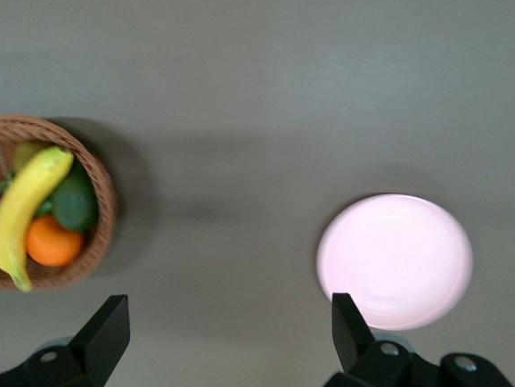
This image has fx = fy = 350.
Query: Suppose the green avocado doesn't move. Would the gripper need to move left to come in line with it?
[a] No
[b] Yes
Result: b
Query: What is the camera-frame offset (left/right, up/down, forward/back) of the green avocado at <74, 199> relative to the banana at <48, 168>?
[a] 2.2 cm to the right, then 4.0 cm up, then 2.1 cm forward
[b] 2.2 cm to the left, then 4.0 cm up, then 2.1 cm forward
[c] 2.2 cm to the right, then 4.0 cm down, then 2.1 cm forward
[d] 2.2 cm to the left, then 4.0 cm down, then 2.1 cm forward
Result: c
